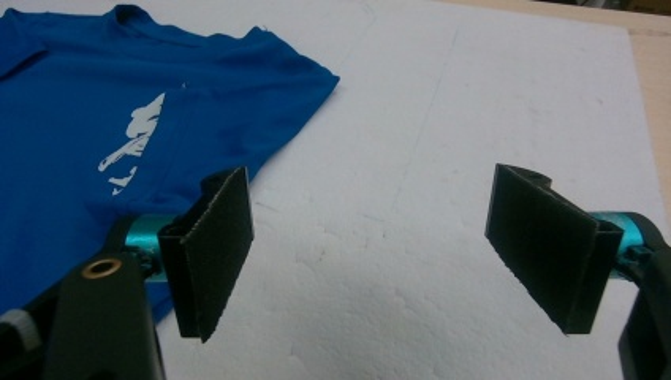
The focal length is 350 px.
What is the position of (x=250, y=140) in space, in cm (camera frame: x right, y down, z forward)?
(-4.9, -2.9, 20.3)

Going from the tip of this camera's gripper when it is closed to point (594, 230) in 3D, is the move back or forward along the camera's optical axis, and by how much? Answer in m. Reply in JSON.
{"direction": "back", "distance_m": 0.045}

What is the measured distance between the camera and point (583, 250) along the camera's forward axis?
0.227ft

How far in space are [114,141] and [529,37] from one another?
1.029ft

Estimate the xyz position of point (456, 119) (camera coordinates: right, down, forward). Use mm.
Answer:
(75, -43, 213)

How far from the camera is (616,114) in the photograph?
0.690 ft

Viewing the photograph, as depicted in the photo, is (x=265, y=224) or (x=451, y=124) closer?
(x=265, y=224)

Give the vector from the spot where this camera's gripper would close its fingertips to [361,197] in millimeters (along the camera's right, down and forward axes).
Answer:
(5, -3, 64)

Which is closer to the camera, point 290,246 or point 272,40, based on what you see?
point 290,246

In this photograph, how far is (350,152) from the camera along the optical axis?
0.648 feet

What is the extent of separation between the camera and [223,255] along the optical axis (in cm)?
8.5

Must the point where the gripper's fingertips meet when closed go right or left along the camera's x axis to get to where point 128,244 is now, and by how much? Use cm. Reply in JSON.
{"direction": "left", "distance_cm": 5.4}

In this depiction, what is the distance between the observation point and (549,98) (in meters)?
0.223

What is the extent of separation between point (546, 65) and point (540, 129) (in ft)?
0.247

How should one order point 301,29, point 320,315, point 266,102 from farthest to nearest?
point 301,29 > point 266,102 > point 320,315

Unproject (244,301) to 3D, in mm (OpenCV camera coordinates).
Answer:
(-38, 47, 144)

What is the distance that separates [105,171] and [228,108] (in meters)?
0.080

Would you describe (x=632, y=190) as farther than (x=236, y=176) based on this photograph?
Yes

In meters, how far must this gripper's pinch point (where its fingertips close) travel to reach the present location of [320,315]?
0.054

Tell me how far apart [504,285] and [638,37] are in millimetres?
308

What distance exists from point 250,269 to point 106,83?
200 mm

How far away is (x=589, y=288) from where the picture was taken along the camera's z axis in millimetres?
71

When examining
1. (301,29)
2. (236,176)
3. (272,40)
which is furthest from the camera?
(301,29)

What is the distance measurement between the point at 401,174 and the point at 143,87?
0.195m

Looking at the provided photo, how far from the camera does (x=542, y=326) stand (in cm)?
13.3

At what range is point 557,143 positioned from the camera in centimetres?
19.6

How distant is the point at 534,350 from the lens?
12.7cm
